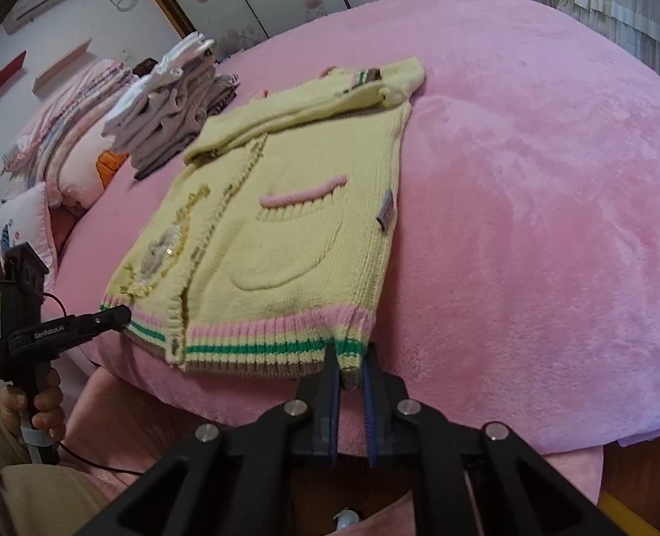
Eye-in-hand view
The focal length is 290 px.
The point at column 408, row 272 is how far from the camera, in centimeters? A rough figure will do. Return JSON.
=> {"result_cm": 15}
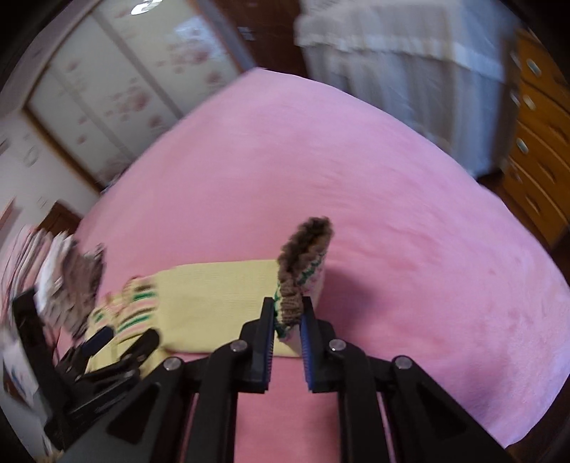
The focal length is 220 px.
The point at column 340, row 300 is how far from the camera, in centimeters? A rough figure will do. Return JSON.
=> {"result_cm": 17}
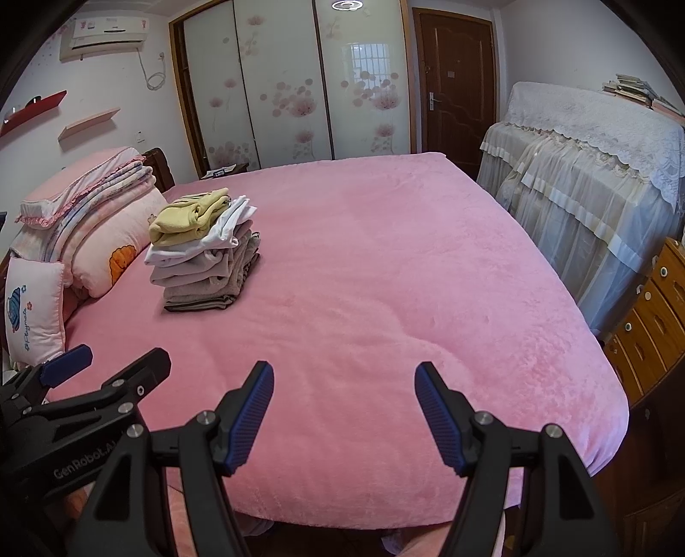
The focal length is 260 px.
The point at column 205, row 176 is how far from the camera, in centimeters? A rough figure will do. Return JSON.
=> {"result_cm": 188}
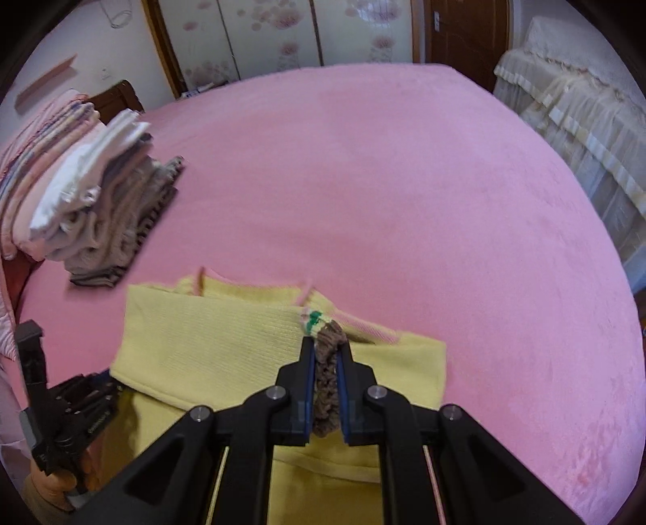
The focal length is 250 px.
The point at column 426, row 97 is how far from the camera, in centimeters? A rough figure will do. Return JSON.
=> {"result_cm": 50}
